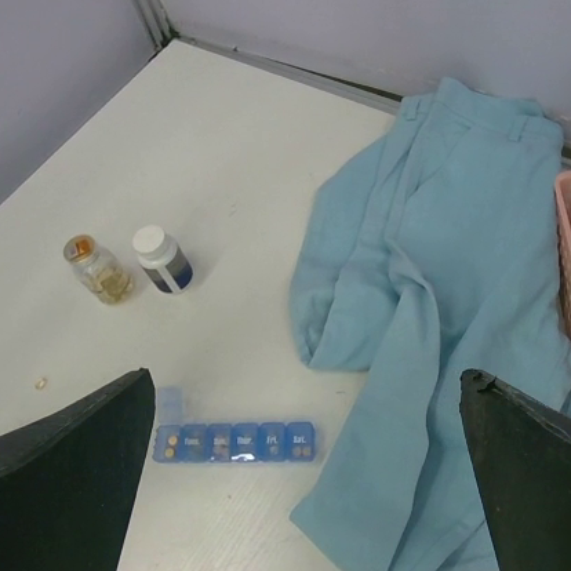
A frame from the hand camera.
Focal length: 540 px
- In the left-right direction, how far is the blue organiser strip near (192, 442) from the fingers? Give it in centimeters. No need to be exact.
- About 12 cm left.
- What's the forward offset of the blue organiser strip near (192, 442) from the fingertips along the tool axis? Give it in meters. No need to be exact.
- Roughly 0.17 m.
